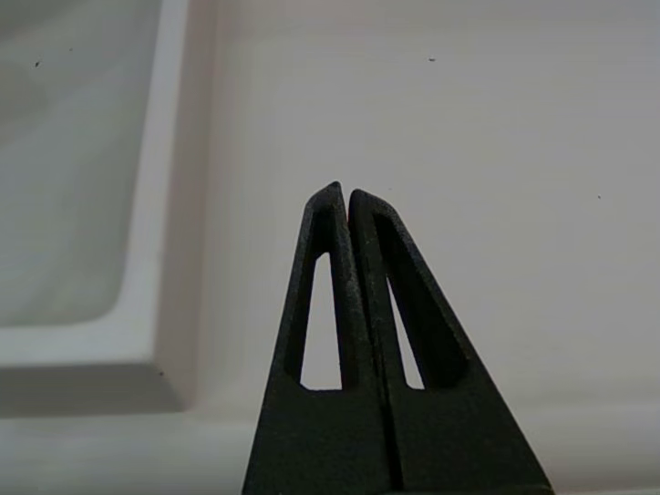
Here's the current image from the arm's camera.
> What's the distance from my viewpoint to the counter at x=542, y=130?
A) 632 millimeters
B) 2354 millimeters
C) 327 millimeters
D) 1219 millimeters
C
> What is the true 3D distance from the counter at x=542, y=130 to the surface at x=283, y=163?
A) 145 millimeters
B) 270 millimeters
A
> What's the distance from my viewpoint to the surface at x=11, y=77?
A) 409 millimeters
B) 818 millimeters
A
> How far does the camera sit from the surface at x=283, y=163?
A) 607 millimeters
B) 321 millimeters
B
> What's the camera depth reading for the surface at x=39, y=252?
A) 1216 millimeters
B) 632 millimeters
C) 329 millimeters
C
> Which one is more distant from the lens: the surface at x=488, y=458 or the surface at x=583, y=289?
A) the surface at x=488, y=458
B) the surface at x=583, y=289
B
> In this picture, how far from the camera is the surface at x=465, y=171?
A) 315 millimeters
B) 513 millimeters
A
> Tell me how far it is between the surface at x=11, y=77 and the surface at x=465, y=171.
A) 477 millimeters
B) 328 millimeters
B
